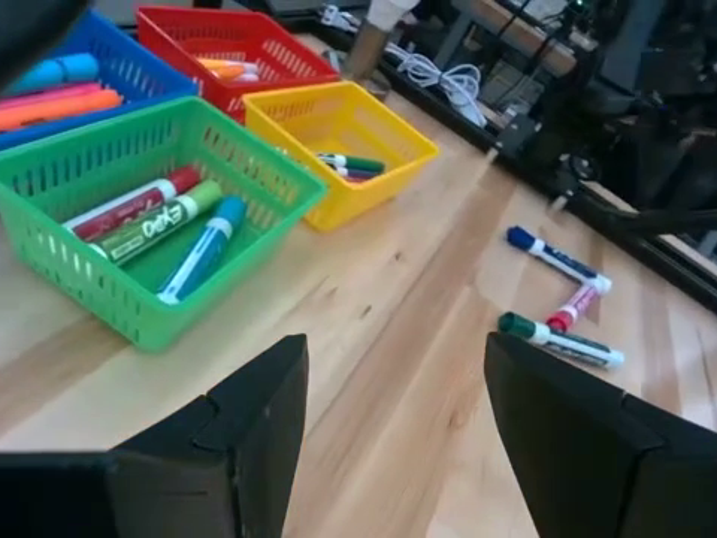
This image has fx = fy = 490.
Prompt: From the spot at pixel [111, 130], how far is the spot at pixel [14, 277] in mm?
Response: 91 millimeters

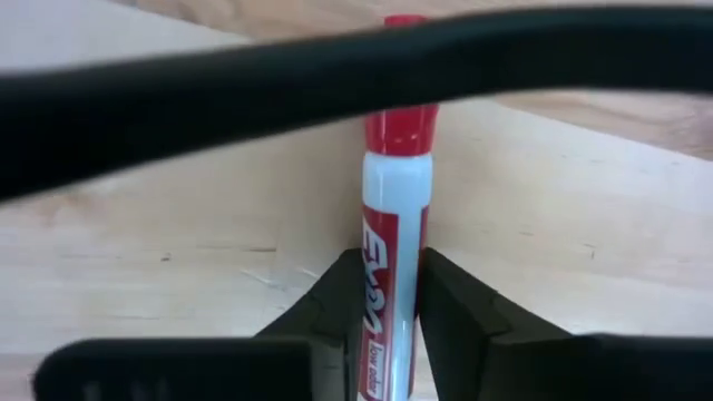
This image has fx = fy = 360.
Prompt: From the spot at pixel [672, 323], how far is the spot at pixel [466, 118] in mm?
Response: 96 millimeters

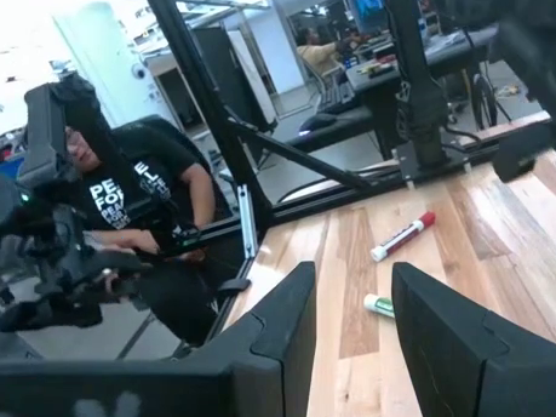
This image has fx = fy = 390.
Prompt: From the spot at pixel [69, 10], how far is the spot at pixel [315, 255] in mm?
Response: 3989 millimeters

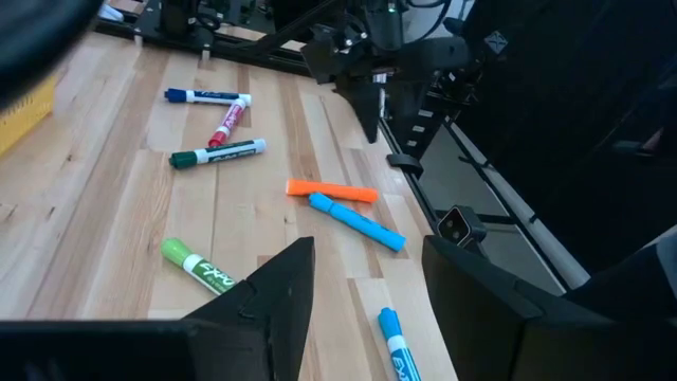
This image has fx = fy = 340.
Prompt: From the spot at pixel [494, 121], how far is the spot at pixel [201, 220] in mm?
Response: 2451 millimeters

